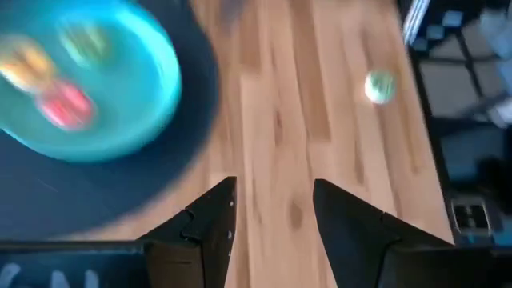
<question>Is the separation between the teal plate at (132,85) and the tool tip below 150 mm? Yes or no?</question>
<answer>No.</answer>
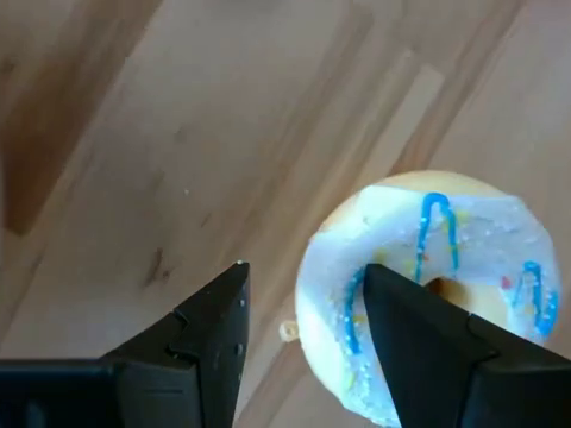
<question>Is the separation between the white iced donut and the tool tip below 15 mm? Yes or no?</question>
<answer>No.</answer>
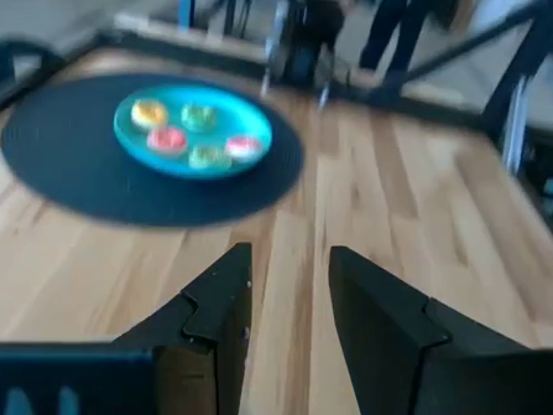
<question>Is the separation between the red donut at (167,141) and the tool tip below 800 mm? Yes or no?</question>
<answer>Yes.</answer>
